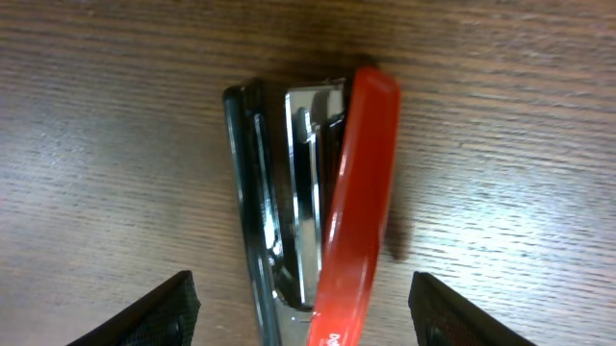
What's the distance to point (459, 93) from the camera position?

8.2 cm.

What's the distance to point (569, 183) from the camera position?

8.8 cm.

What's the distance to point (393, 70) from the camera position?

8.1 cm.

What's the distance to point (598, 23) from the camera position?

7.2 cm.

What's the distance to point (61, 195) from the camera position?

11.1 cm.

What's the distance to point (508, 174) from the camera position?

8.9 cm.

